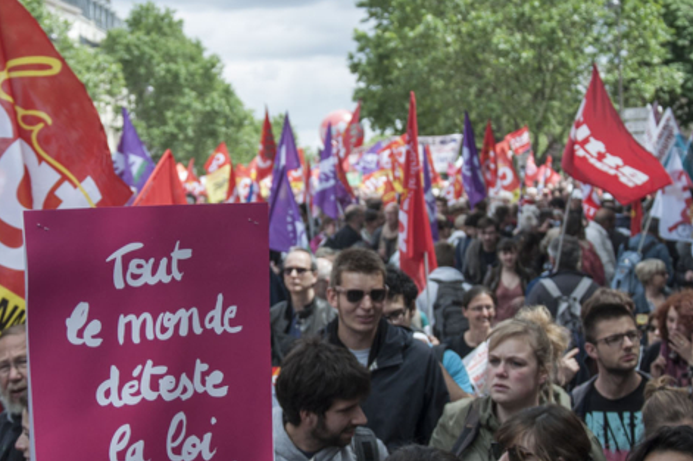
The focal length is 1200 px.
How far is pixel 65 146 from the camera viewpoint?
17.0ft

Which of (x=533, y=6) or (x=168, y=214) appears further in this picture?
(x=533, y=6)

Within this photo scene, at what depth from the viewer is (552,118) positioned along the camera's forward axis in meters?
43.7

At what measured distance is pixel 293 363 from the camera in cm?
380

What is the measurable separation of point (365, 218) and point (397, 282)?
7.50m

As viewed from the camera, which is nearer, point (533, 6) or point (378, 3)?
point (533, 6)

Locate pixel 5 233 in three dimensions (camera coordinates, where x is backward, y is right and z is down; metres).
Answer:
(-4.82, -1.40, 0.01)

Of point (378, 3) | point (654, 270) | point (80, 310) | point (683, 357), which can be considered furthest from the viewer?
point (378, 3)

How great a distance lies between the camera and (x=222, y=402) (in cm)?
258

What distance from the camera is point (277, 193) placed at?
12575 mm

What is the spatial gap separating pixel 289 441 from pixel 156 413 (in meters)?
1.38

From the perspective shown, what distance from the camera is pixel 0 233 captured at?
15.8 ft

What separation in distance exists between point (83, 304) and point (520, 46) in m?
39.3

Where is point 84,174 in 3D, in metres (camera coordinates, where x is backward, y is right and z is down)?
(-5.23, -1.16, -0.25)

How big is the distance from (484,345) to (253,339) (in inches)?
133

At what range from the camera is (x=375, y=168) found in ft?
91.2

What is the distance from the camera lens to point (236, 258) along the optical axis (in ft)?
8.70

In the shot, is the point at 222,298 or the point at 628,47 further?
the point at 628,47

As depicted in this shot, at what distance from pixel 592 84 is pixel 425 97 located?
3596cm

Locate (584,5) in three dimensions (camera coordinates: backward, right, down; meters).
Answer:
(-40.80, 7.91, -7.49)

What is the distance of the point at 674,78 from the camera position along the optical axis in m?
44.0

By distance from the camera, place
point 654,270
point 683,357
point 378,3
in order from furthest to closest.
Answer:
point 378,3 > point 654,270 > point 683,357

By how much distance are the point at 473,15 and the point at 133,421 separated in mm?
39606
